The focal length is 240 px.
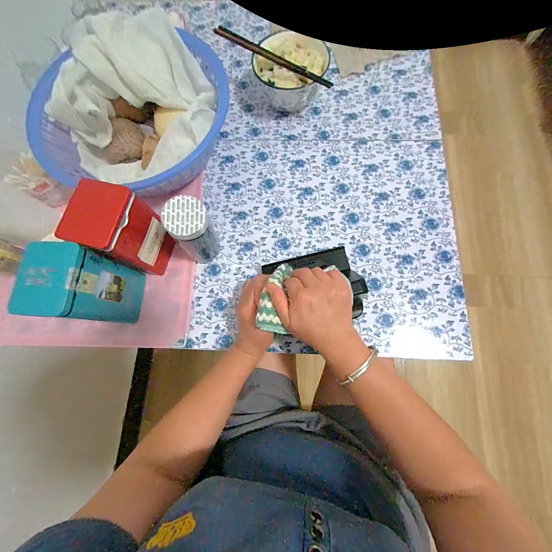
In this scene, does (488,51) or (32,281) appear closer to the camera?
(32,281)

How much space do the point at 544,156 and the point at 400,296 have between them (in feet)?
4.80

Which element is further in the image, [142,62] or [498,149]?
[498,149]

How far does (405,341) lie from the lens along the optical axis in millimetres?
381

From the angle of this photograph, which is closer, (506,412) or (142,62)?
(142,62)

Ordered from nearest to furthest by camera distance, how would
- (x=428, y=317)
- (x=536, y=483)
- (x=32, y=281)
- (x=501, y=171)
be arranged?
(x=32, y=281) < (x=428, y=317) < (x=536, y=483) < (x=501, y=171)

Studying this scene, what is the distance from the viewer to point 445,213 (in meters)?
0.43

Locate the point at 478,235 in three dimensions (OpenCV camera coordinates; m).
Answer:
(0.926, -0.183, 1.112)

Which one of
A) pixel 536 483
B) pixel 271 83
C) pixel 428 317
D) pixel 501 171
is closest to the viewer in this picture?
pixel 428 317

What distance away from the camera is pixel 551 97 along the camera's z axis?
4.250ft

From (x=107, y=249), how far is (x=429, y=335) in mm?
467

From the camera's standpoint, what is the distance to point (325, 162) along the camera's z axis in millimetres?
463

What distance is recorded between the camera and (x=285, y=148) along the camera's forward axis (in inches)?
18.62

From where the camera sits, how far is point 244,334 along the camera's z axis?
0.34 meters

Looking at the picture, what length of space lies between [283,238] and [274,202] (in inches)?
2.85

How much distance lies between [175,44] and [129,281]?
40.6cm

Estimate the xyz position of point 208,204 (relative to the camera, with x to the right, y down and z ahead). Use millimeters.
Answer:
(-123, -130, 446)

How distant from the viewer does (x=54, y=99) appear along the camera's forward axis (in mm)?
364

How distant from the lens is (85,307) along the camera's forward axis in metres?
0.30

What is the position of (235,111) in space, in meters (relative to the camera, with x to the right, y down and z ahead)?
(-0.083, -0.339, 0.501)

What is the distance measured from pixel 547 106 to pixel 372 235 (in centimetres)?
178.0

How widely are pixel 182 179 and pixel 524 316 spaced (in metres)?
1.31

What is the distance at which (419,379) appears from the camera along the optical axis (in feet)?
3.13
